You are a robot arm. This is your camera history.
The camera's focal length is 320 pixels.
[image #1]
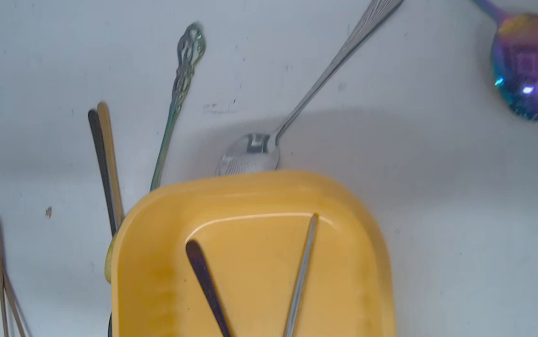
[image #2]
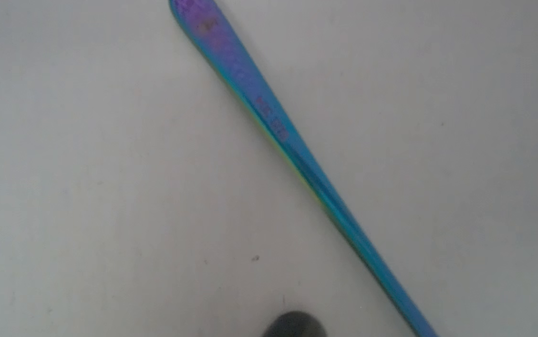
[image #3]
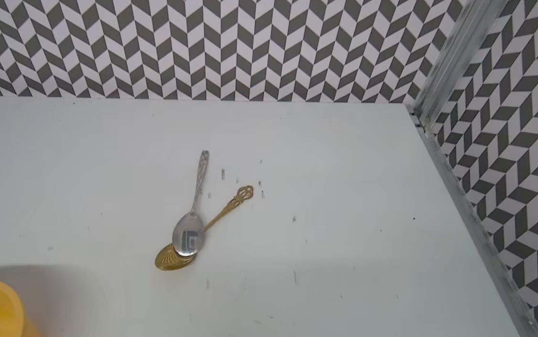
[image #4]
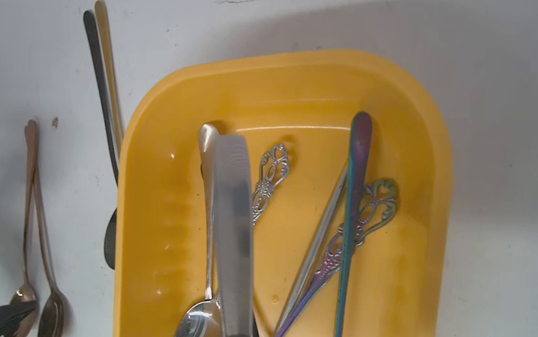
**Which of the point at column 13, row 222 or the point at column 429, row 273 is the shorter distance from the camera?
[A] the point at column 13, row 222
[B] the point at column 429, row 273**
[B] the point at column 429, row 273

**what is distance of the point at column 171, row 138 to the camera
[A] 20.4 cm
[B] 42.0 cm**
[A] 20.4 cm

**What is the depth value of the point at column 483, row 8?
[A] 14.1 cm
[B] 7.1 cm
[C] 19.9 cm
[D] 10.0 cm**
[C] 19.9 cm

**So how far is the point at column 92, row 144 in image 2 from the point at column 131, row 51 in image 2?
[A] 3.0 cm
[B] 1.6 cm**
[A] 3.0 cm

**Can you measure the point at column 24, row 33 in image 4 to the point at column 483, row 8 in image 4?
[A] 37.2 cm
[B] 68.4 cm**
[A] 37.2 cm

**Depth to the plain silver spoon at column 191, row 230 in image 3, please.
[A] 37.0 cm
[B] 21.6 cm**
[A] 37.0 cm

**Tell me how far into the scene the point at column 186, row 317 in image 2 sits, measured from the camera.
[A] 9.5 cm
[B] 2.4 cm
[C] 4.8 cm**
[A] 9.5 cm

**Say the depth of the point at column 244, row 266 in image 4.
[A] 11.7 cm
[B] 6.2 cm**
[B] 6.2 cm

